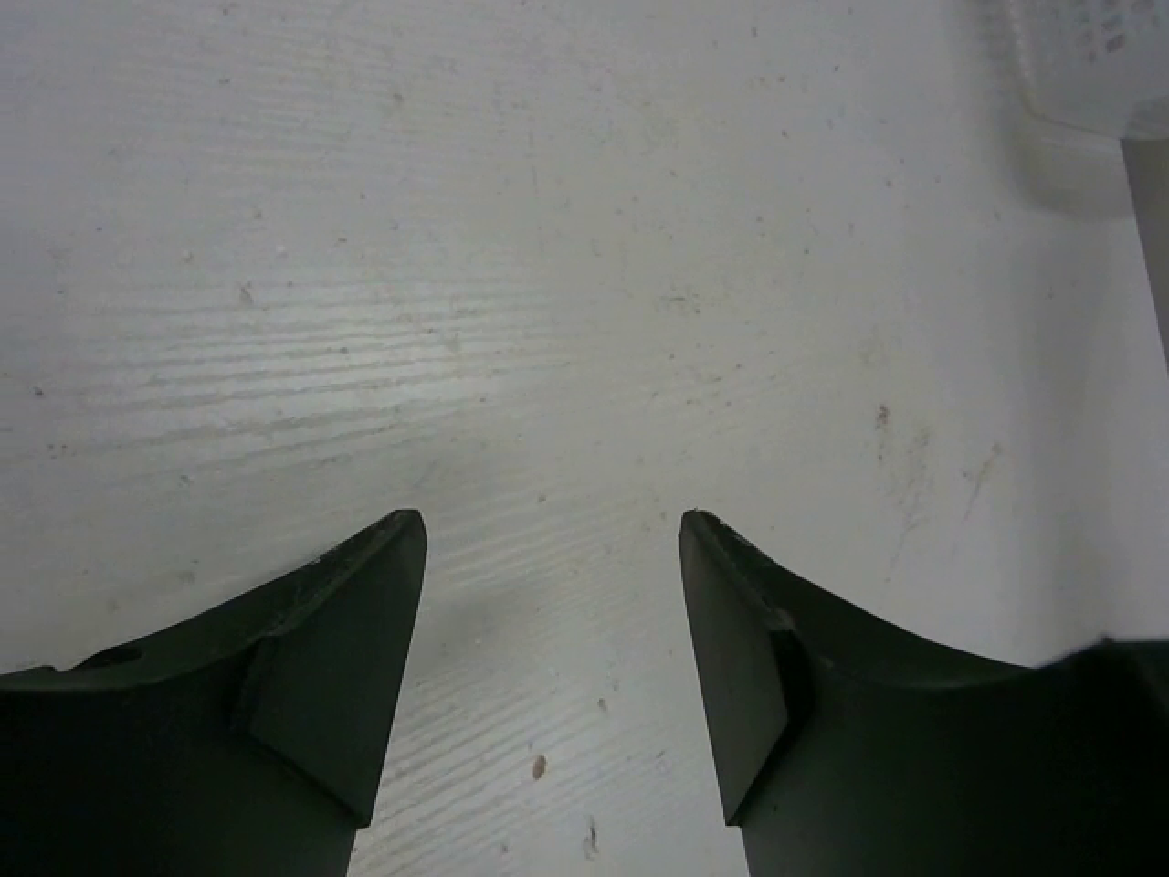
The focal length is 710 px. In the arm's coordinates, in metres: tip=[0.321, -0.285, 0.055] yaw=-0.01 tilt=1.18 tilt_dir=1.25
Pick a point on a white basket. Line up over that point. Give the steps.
White basket: at (1093, 55)
Where the gripper would land: (463, 539)
Offset right in the picture: about 0.341 m
Offset up in the picture: about 0.267 m
Picture right, in the arm's axes = (cos(yaw), sin(yaw)) = (cos(-0.01), sin(-0.01)) = (1.000, -0.010)
Picture up, in the arm's axes = (-sin(yaw), cos(yaw)) = (0.010, 1.000)
Move = offset right * picture right + offset up * picture up = 0.341 * (1.000, -0.010) + 0.267 * (0.010, 1.000) = (0.344, 0.264) m
Goal = tip + move = (0.321, -0.285) + (0.344, 0.264) = (0.665, -0.021) m
Distance to move = sqrt(0.344^2 + 0.264^2) = 0.434 m
Lined up before moving (within 0.02 m)? 0.434 >= 0.02, so no
